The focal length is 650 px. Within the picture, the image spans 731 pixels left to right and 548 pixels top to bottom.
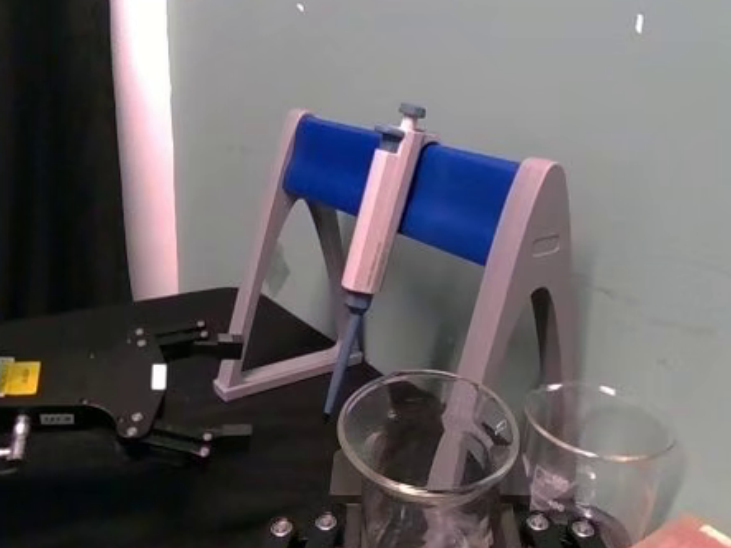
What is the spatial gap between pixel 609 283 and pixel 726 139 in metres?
0.127

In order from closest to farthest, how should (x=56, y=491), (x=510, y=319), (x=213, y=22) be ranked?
(x=510, y=319), (x=56, y=491), (x=213, y=22)

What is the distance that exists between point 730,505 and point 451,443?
337 millimetres

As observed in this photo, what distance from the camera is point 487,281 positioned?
39.6 cm

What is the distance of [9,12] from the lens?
34.60 inches

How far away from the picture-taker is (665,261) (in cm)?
42.2

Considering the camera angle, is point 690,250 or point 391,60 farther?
point 391,60

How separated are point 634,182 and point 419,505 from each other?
0.350m

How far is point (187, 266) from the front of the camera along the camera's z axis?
3.704ft

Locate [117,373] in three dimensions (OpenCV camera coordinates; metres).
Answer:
(-0.150, 0.061, 0.403)

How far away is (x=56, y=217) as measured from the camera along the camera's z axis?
0.998 meters

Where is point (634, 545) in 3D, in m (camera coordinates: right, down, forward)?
(0.165, 0.167, 0.390)

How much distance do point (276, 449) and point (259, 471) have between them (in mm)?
31

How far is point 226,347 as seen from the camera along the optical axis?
452mm

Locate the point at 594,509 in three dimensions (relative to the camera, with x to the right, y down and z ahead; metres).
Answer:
(0.139, 0.142, 0.386)

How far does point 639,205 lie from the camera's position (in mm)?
431

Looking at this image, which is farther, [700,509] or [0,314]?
[0,314]

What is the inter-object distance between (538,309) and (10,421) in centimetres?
33.0

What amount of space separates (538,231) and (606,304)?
113mm

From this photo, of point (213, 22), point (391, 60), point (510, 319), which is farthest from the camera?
point (213, 22)

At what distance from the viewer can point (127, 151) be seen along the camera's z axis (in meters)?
1.037

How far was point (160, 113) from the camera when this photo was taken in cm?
104.8

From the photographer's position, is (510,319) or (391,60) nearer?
(510,319)
